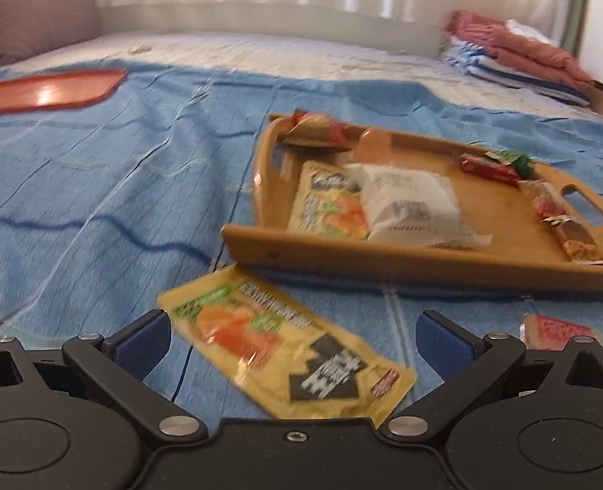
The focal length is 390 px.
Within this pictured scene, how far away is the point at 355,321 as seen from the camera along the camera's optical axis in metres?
0.213

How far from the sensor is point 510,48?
3.590 ft

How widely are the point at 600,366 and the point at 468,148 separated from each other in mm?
414

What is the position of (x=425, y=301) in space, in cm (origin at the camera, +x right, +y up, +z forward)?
(7.6, -3.5, 23.2)

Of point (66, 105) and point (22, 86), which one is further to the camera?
point (22, 86)

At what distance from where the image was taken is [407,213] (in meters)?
0.255

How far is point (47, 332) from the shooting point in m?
0.152

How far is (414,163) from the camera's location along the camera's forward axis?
40.1 cm

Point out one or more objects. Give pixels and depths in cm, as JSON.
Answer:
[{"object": "wooden tray", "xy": [429, 263], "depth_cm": 23.3}, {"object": "orange lid", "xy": [32, 96], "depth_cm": 52.0}, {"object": "white packet", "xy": [408, 206], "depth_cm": 25.8}, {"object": "yellow pouch", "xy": [324, 203], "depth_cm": 29.5}, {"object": "purple pillow", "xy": [34, 4], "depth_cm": 90.0}]

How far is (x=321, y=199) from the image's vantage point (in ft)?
0.980

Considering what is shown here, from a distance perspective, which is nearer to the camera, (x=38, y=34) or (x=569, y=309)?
(x=569, y=309)

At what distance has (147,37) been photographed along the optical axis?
1.197 meters

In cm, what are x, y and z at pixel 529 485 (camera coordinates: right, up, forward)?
(3.4, -3.7, 4.3)

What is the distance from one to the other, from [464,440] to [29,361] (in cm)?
9.2

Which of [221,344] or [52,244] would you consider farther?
[52,244]

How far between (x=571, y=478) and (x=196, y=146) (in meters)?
0.353

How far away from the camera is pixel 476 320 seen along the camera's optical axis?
0.222 m

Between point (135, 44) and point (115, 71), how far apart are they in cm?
53.6
